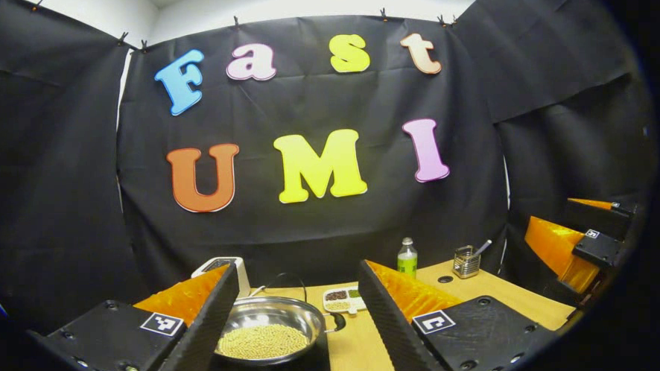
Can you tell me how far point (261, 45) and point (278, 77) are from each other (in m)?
0.235

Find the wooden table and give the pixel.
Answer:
(363, 360)

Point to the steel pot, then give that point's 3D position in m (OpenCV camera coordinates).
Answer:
(268, 331), at (-0.122, 0.377, 0.427)

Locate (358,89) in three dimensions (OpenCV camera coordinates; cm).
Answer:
(13.8, -48.3, 98.0)

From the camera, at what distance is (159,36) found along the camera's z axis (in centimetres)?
111.4

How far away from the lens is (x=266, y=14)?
3.806ft

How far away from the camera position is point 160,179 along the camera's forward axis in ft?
2.667

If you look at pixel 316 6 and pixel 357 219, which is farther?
pixel 316 6

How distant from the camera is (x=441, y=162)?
95.4cm

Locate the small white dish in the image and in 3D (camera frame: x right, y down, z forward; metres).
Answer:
(343,297), at (0.052, 0.395, 0.665)

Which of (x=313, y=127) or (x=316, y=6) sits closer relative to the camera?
(x=313, y=127)

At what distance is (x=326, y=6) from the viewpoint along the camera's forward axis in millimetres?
1135

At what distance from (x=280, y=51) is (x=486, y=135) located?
1.085m

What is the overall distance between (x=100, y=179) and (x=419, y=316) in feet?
3.513

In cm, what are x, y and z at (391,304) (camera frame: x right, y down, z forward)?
(3.0, 6.3, 9.6)

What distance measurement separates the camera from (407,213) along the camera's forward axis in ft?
3.056

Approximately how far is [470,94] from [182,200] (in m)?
1.450

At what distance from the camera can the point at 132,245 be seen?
2.298 feet

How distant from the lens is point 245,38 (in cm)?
90.2
